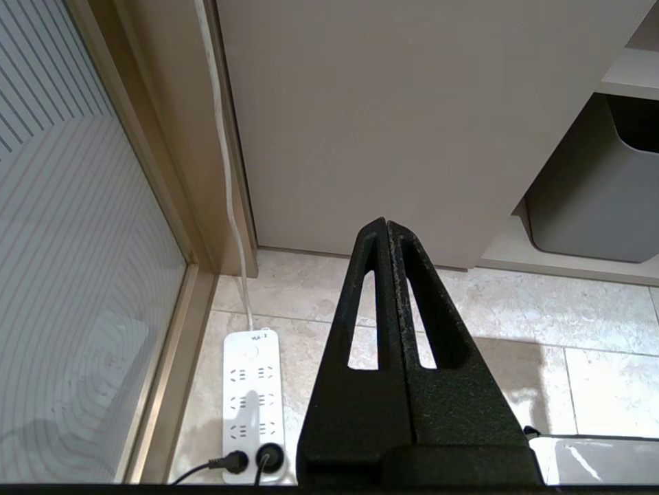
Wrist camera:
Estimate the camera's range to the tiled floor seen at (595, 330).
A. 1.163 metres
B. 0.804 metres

B

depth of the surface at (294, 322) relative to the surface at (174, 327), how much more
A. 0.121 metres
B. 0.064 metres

A

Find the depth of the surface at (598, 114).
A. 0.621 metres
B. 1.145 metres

A

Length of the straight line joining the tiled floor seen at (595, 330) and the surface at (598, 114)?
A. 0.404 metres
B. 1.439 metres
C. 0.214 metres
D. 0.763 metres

A

